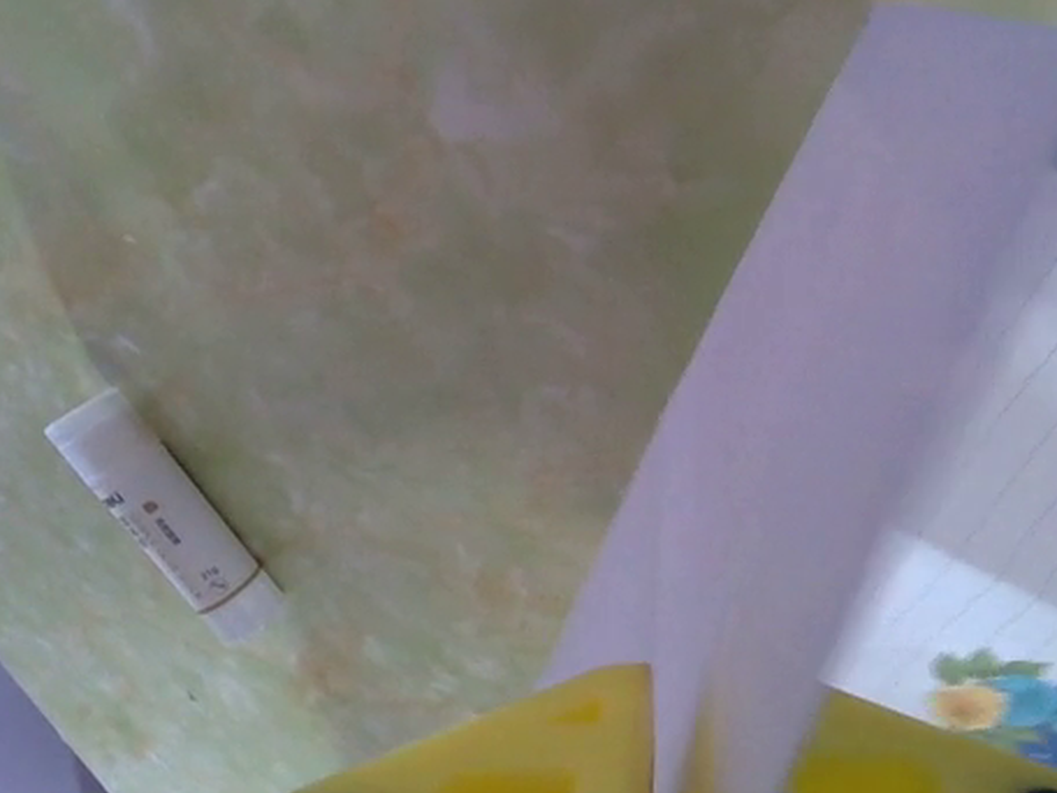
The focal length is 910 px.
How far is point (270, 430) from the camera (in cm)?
28.6
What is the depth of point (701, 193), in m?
0.183
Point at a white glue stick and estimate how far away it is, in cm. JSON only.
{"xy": [105, 439], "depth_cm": 29.9}
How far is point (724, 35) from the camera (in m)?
0.164
